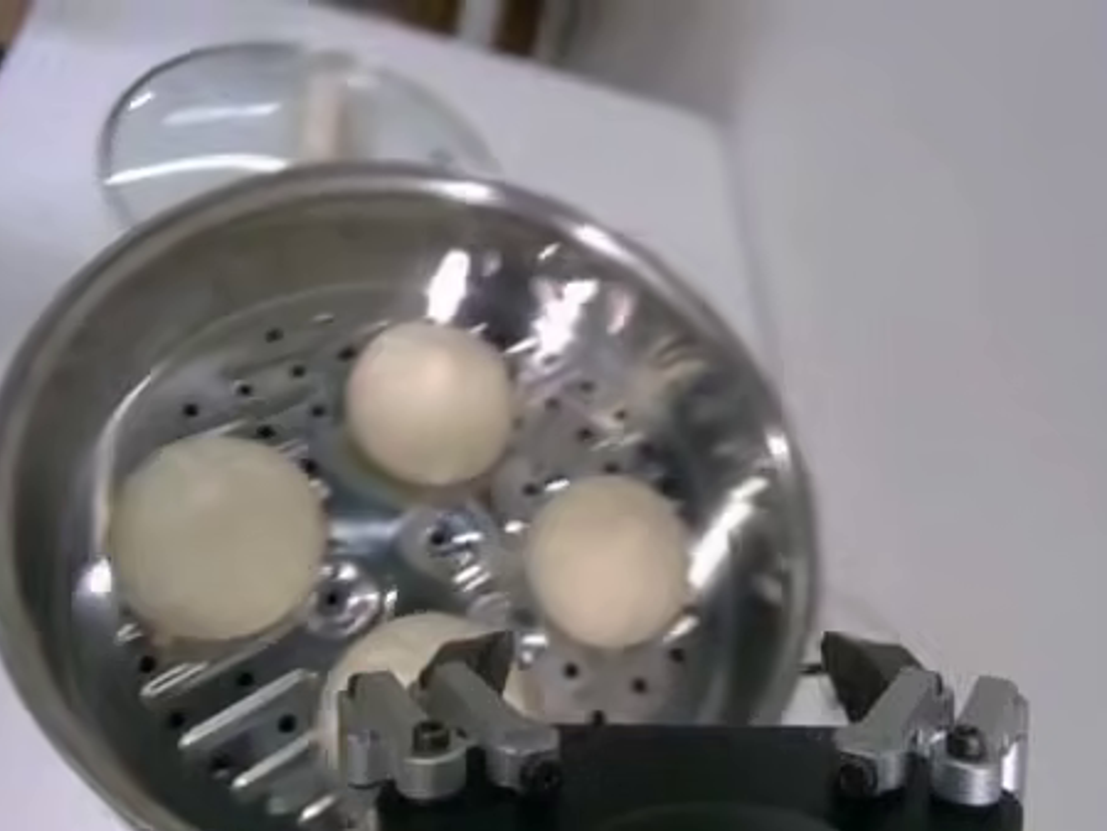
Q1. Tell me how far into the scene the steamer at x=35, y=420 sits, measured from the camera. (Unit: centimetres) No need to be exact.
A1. Looks like 27 cm.

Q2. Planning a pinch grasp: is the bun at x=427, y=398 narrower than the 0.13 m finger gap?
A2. yes

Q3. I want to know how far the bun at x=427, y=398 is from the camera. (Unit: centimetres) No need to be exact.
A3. 35 cm.

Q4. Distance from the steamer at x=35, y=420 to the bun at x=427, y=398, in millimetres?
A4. Looks like 138 mm.

